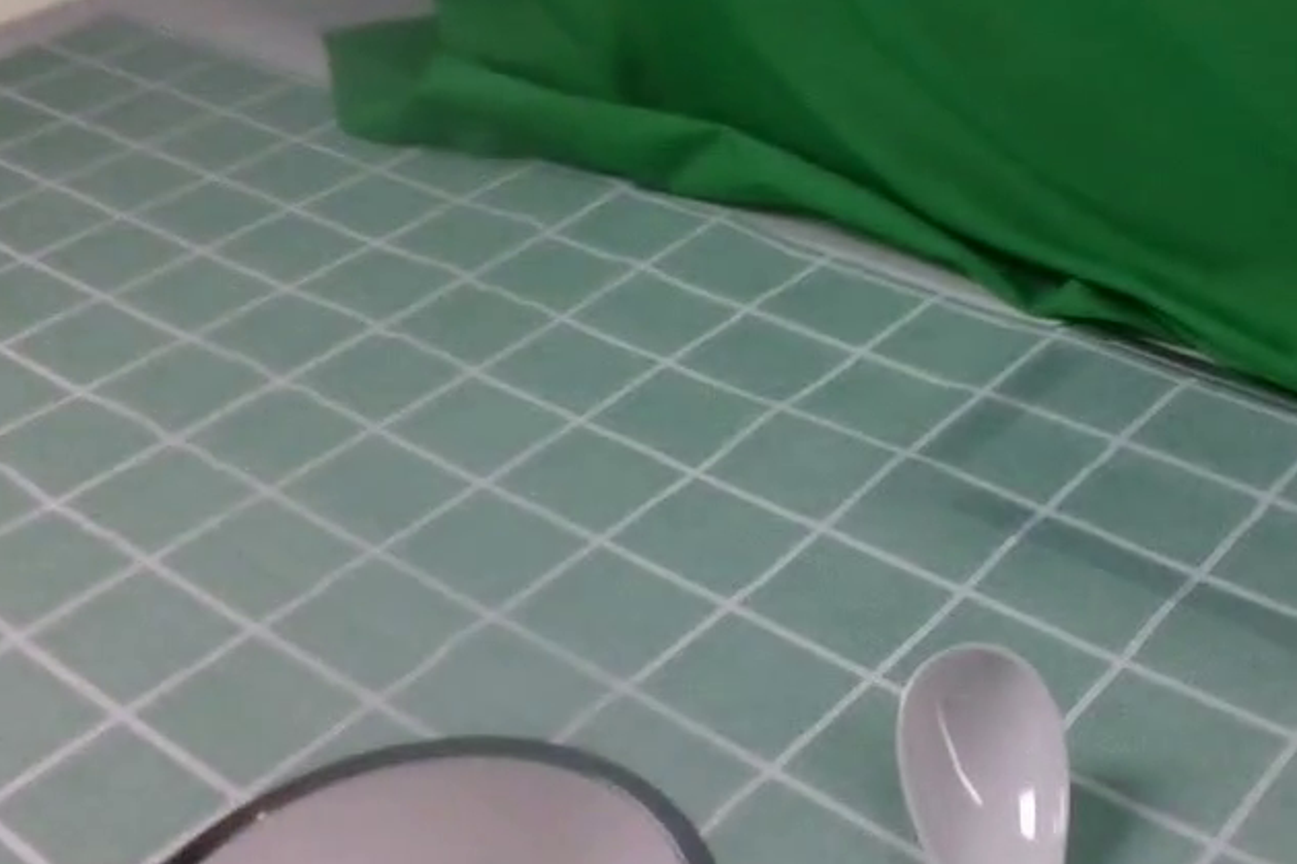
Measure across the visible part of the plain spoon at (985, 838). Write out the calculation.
Real size ≈ 3.2 cm
Edges: (920, 838), (1065, 838)
Apparent size = 1065 - 920 = 145 px
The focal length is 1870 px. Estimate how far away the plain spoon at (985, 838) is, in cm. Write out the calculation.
Depth = focal length · real size / apparent size = 1870 · 3.2 / 145 = 41.3 cm
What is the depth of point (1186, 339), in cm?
58.9
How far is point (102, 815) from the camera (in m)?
0.437
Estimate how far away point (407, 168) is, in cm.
72.6
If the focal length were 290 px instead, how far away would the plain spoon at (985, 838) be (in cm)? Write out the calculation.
Depth = focal length · real size / apparent size = 290 · 3.2 / 145 = 6.4 cm
